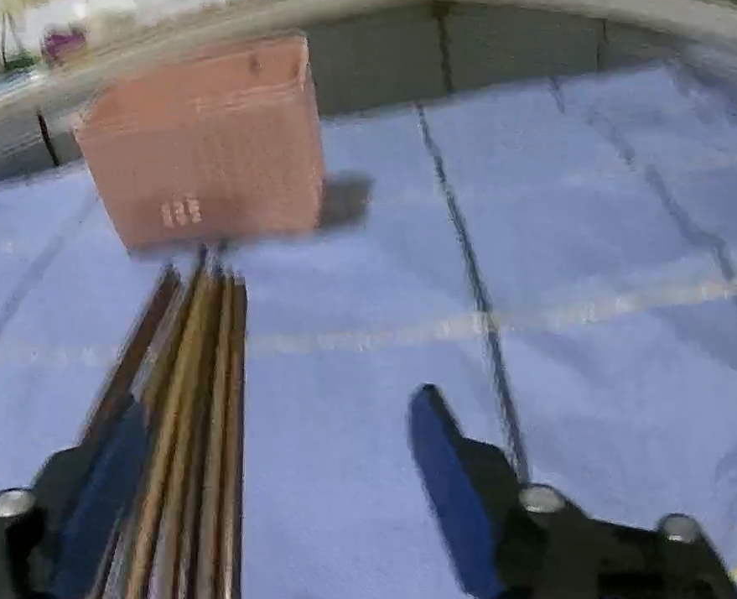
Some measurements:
**Question:** Quick one: depth of the spot at pixel x=485, y=14, in centimeters? Format: JSON
**Answer:** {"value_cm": 79.3}

**Question:** So how far away from us is the spot at pixel x=394, y=122 in this picture, in centimeters? Format: JSON
**Answer:** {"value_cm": 50.9}

**Question:** Which of these two is further from the camera: the spot at pixel x=246, y=550, the spot at pixel x=373, y=190? Format: JSON
**Answer:** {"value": "spot at pixel x=373, y=190"}

